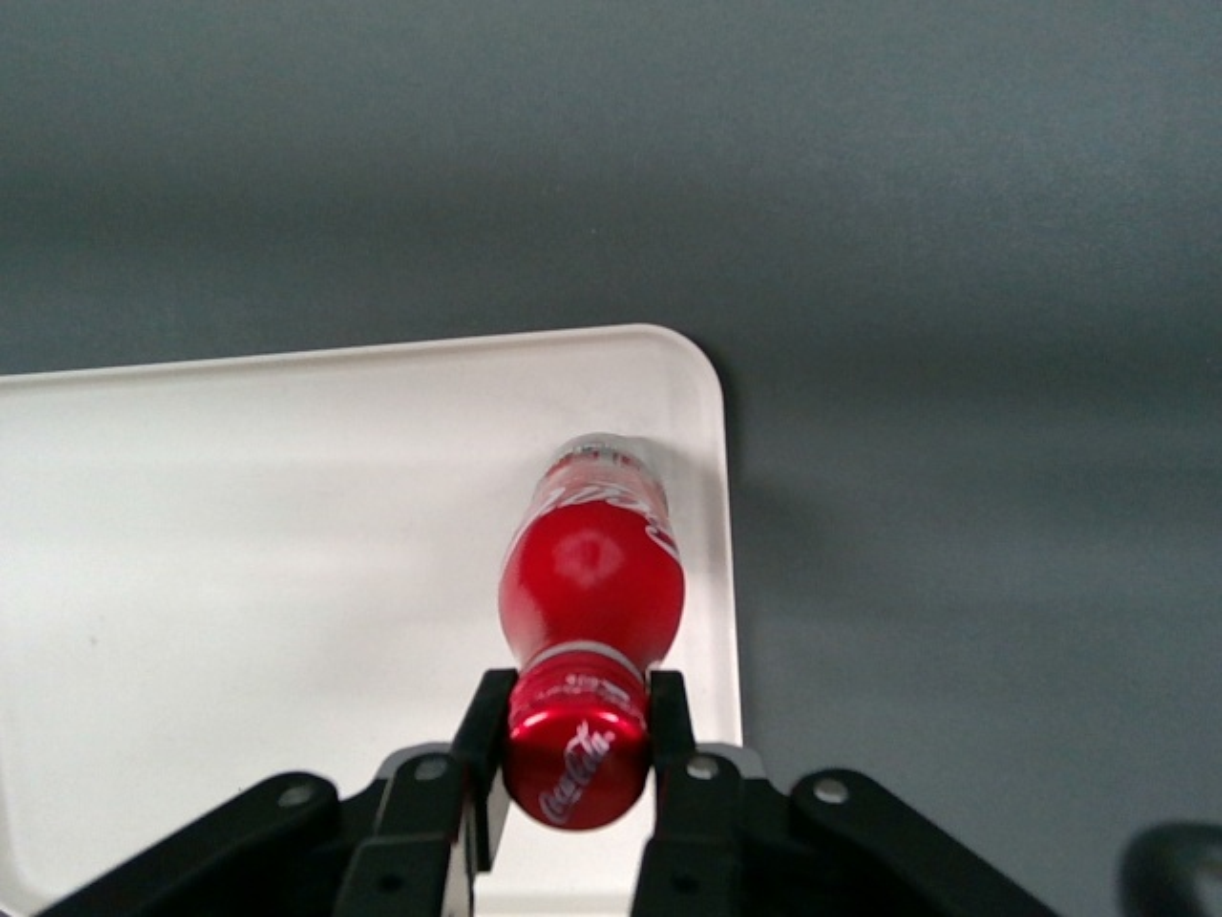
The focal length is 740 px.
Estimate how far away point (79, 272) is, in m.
0.337
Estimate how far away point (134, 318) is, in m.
0.337
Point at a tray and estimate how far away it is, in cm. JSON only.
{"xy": [252, 545], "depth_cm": 34.3}
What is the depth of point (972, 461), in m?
0.316
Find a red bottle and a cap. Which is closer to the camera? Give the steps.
Red bottle: at (592, 583), depth ≈ 16.9 cm
Cap: at (579, 734), depth ≈ 12.3 cm
Depths: 12.3 < 16.9
Closer: cap
